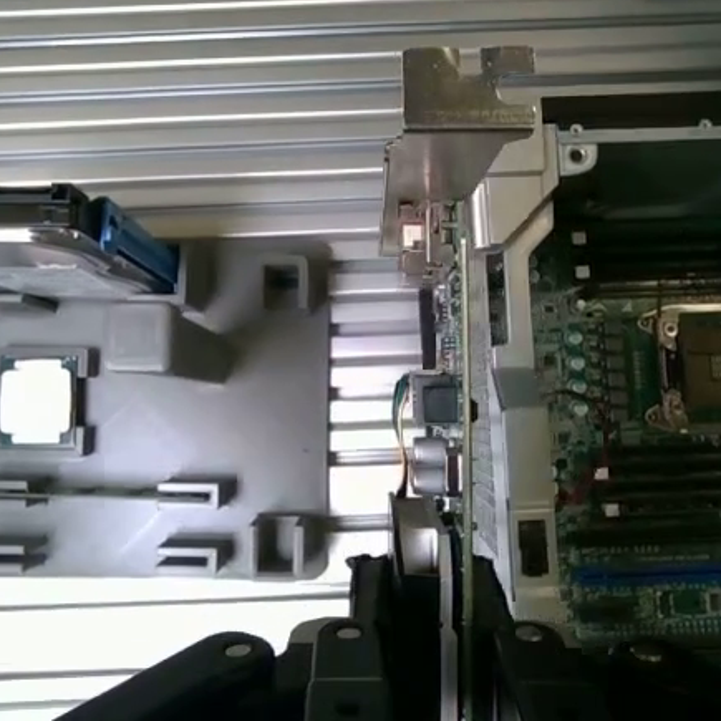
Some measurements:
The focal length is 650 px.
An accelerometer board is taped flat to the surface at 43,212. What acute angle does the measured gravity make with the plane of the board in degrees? 89 deg
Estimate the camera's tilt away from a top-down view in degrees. 5 deg
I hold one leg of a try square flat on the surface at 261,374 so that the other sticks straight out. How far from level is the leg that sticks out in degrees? 90 deg
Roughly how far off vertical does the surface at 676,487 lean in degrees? 87 deg
